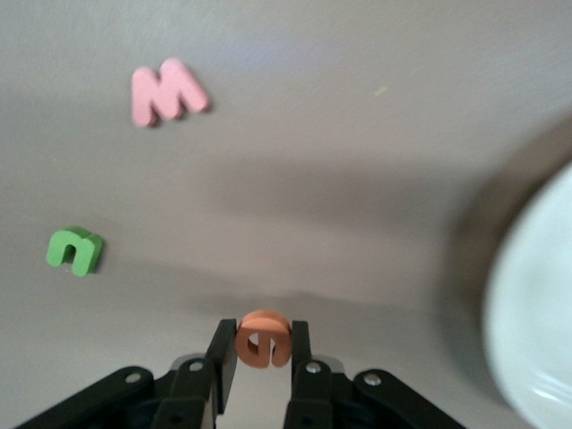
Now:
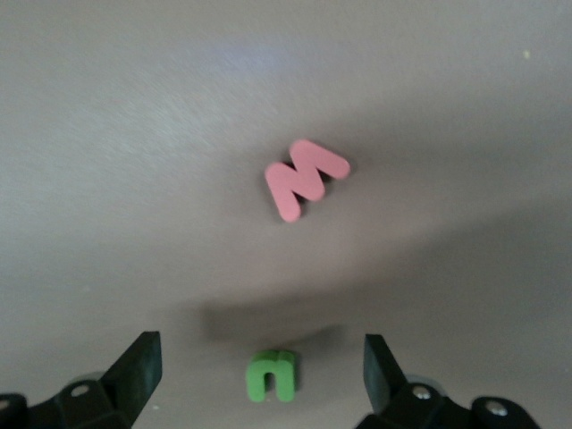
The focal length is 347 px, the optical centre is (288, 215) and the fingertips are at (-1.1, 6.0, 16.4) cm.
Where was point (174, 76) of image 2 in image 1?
out of view
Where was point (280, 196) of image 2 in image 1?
[138, 99]
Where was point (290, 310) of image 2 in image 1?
[113, 203]
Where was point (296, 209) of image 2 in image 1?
[147, 117]
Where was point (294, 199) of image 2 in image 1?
[149, 108]
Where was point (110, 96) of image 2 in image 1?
out of view
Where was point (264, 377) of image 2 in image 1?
[67, 248]
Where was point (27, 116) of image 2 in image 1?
out of view
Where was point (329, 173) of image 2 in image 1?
[188, 100]
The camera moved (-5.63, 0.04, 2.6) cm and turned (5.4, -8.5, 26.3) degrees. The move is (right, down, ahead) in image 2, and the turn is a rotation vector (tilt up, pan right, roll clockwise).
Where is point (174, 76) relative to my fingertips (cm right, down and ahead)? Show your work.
Same point in image 1: out of view, so can't triangulate
Estimated depth: about 14.8 cm
Right of the camera = (x - centre x) * depth / focal length = (174 - 288) * 14.8 / 347 = -4.9 cm
Down from the camera = (y - centre y) * depth / focal length = (76 - 215) * 14.8 / 347 = -5.9 cm
Offset = (right, down, depth) - fingertips = (-4.9, -5.9, 14.8) - (-1.1, 6.0, 16.4) = (-3.8, -11.9, -1.6) cm
Between the fingers? no
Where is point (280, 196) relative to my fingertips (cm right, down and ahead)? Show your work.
Same point in image 1: (138, 99)
Lens distortion: small
With the camera's turn undone = (138, 99) rotated by (-5.4, 8.5, -26.3) degrees = (171, 200)
Parallax in x = 171 - 280 = -109 px
Pixels from centre = 171 - 288 = -117 px
Depth = (focal length * move right - pixels from centre * move ahead) / parallax = (347 * (-5.63) - (-117) * 2.6) / (-109) = (-1953.61 - (-304.2)) / (-109) = -1649.41 / (-109) = 15.1 cm
Right of the camera = (x - centre x) * depth / focal length = (280 - 288) * 15.1 / 347 = -0.3 cm
Down from the camera = (y - centre y) * depth / focal length = (196 - 215) * 15.1 / 347 = -0.8 cm
Offset = (right, down, depth) - fingertips = (-0.3, -0.8, 15.1) - (-1.1, 6.0, 16.4) = (0.8, -6.8, -1.3) cm
Between the fingers? no
